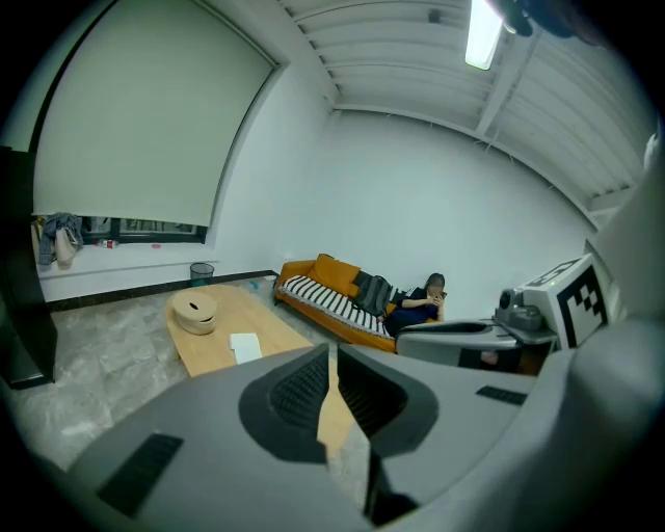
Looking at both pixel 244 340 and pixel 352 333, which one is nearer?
pixel 244 340

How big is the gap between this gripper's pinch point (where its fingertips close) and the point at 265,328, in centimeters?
68.9

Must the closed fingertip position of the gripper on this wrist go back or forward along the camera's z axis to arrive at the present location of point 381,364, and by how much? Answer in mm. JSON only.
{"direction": "back", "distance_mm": 36}

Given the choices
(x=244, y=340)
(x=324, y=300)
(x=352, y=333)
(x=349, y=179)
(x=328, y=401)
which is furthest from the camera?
(x=349, y=179)

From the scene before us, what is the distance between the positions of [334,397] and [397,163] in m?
2.090

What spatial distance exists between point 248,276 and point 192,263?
0.741 metres

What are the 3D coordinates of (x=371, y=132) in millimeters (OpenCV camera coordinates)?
(496, -1712, 1581)

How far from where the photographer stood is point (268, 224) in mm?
1781

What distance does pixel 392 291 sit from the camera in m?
1.604

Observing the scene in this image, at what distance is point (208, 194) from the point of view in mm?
1153

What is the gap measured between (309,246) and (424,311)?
150.4 centimetres

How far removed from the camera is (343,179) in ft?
5.783

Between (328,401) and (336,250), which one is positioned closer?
(328,401)

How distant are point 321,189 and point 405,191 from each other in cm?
101.7

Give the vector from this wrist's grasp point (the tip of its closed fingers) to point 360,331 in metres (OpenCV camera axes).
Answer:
(0.213, 0.452, 1.067)

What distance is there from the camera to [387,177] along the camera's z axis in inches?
62.04

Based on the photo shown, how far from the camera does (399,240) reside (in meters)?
1.592

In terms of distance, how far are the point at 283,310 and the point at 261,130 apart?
184.1cm

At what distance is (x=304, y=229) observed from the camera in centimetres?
200.0

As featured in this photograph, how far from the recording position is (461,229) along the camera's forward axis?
1.338 metres

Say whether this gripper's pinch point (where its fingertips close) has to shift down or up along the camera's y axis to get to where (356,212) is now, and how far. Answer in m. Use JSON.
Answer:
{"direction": "up", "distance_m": 0.696}

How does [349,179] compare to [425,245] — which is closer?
[425,245]

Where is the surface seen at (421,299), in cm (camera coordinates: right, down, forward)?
(83.6, 29.8, 133.9)

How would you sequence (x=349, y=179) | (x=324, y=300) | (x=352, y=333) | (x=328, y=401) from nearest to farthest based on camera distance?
(x=328, y=401) < (x=352, y=333) < (x=324, y=300) < (x=349, y=179)

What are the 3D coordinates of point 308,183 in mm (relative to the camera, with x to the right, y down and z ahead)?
(-321, -1139, 1941)

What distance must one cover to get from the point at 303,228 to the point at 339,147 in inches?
46.56

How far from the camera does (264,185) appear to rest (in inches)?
59.08
